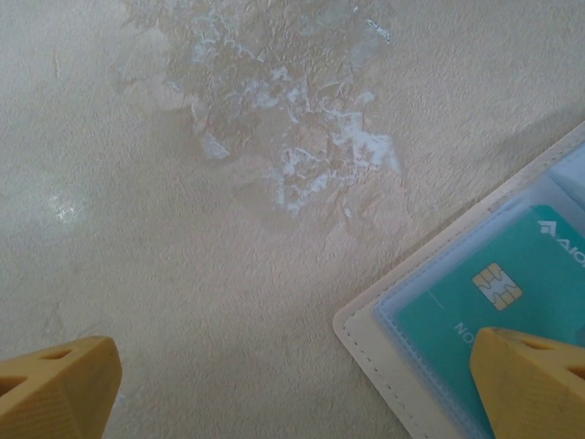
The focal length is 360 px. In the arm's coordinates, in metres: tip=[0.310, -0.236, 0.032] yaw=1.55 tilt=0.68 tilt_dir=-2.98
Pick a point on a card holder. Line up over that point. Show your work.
Card holder: pixel (370, 346)
Where the gripper would land: (299, 339)
Error right in the picture ≈ 0.021 m
Error up in the picture ≈ -0.001 m
Picture right, in the arm's axes = (cos(yaw), sin(yaw)) = (cos(1.55), sin(1.55)) = (0.021, 1.000)
Picture up, in the arm's axes = (-sin(yaw), cos(yaw)) = (-1.000, 0.021)
Move = error right * picture right + error up * picture up = 0.021 * (0.021, 1.000) + (-0.001) * (-1.000, 0.021) = (0.001, 0.021) m
New position = tip + move = (0.310, -0.236) + (0.001, 0.021) = (0.311, -0.215) m
Length of the move = sqrt(0.001^2 + 0.021^2) = 0.021 m
Lined up before moving (within 0.02 m)? 0.021 >= 0.02, so no
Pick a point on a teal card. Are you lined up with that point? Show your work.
Teal card: pixel (457, 302)
Where the gripper would land: (299, 339)
Error right in the picture ≈ 0.046 m
Error up in the picture ≈ 0.012 m
Picture right, in the arm's axes = (cos(yaw), sin(yaw)) = (cos(1.55), sin(1.55)) = (0.021, 1.000)
Picture up, in the arm's axes = (-sin(yaw), cos(yaw)) = (-1.000, 0.021)
Move = error right * picture right + error up * picture up = 0.046 * (0.021, 1.000) + 0.012 * (-1.000, 0.021) = (-0.011, 0.046) m
New position = tip + move = (0.310, -0.236) + (-0.011, 0.046) = (0.299, -0.190) m
Length of the move = sqrt((-0.011)^2 + 0.046^2) = 0.047 m
Lined up (within 0.02 m)? 0.047 >= 0.02, so no
